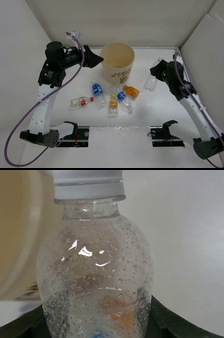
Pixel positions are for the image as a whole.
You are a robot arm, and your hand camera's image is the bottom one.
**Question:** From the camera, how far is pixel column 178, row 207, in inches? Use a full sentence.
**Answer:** Measured from the camera, pixel column 178, row 207 is 17 inches away.

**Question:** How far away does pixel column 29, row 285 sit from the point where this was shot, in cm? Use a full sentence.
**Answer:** Pixel column 29, row 285 has a depth from the camera of 31 centimetres.

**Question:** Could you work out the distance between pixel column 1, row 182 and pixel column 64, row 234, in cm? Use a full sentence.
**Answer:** Going straight from pixel column 1, row 182 to pixel column 64, row 234 covers 38 centimetres.

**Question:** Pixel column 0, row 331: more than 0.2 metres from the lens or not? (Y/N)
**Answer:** N

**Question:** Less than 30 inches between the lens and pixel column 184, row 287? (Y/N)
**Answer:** Y

